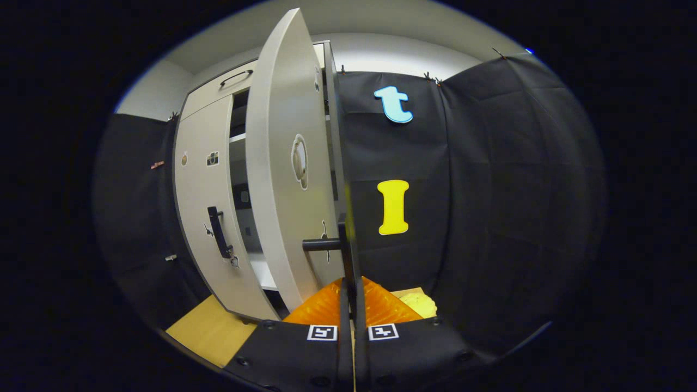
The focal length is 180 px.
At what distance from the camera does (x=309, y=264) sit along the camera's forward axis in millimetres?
117

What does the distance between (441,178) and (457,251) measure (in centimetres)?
44.6

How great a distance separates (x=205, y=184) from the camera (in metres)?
0.31

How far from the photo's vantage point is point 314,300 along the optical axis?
0.09 metres

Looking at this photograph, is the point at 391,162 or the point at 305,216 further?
the point at 391,162

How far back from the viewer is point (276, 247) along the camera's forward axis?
8.2cm

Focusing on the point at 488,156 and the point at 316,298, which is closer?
the point at 316,298

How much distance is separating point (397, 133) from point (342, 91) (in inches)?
13.89

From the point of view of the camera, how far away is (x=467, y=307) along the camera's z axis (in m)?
0.64

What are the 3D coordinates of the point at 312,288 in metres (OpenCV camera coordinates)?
(-0.028, 0.075, 0.113)

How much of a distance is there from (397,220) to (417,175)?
259 mm

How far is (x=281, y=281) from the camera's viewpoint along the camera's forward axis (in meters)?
0.09

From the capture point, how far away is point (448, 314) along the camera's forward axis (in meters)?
0.75

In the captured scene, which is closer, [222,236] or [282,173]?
[282,173]

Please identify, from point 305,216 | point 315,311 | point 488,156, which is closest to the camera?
point 315,311

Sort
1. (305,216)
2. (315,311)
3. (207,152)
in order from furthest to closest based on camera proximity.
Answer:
(207,152) > (305,216) > (315,311)

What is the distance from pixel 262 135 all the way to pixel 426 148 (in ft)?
2.73

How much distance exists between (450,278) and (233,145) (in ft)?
3.97

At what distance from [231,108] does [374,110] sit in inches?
24.39

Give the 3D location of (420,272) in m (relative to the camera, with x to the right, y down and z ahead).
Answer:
(0.399, 0.463, 0.851)

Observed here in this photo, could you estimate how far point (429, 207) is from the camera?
0.79m

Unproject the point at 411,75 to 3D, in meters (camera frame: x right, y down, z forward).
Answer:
(0.351, -0.799, 0.689)

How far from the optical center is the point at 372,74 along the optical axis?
673 mm
